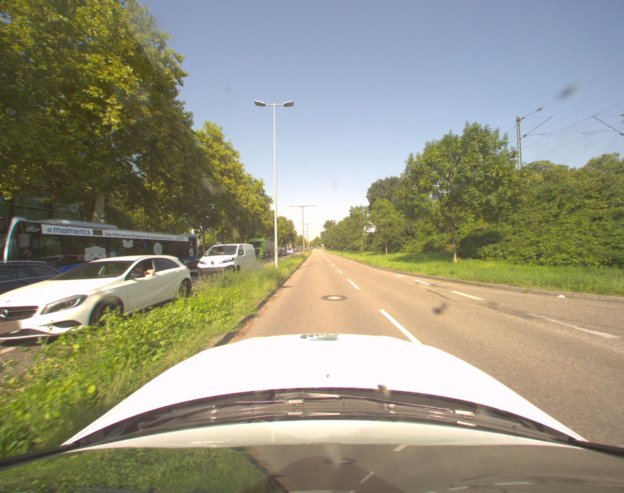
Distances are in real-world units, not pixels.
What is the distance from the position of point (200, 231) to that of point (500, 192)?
32961 mm

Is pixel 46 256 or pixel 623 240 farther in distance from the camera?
pixel 623 240

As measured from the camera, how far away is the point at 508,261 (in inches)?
527

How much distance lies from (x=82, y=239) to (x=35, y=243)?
1.56 meters

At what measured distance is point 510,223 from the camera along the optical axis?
16.8 meters

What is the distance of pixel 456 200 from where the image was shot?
536 inches

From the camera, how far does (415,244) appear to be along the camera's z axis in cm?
2847

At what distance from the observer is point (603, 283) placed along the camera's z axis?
22.9 ft

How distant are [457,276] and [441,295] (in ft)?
11.9

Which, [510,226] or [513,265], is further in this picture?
[510,226]

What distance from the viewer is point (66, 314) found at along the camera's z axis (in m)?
3.96

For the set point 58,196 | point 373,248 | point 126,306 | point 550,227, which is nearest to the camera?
point 126,306

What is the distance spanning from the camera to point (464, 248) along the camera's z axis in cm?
1845

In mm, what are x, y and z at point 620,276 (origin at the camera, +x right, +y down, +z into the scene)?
(10226, 1029, 7842)

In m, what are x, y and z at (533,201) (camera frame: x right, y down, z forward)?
(16.17, -3.21, 17.36)

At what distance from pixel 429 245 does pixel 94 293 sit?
25015 millimetres

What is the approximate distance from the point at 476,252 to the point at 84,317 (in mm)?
18675

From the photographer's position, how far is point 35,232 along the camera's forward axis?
26.8 ft

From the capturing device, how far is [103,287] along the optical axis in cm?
460

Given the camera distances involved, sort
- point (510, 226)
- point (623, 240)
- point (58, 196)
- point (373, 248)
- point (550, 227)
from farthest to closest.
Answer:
1. point (373, 248)
2. point (58, 196)
3. point (510, 226)
4. point (550, 227)
5. point (623, 240)

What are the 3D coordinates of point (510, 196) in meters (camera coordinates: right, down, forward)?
(10.90, -2.69, 13.15)

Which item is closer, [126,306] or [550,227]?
[126,306]

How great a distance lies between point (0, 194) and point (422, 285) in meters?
23.0
